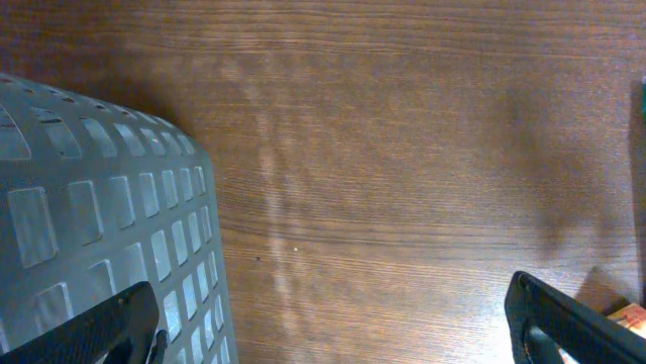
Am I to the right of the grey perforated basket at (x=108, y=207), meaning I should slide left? Yes.
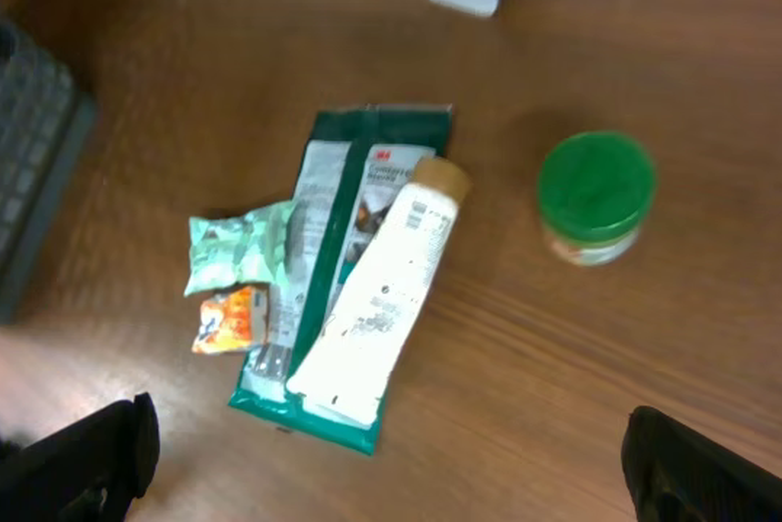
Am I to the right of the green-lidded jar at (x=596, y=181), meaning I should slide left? No.
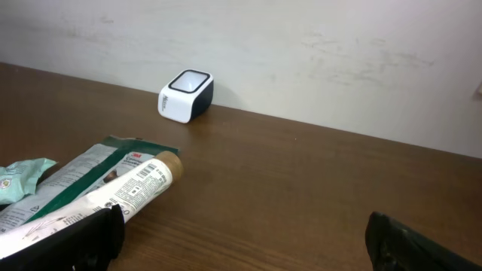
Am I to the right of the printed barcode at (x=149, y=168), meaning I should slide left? Yes.
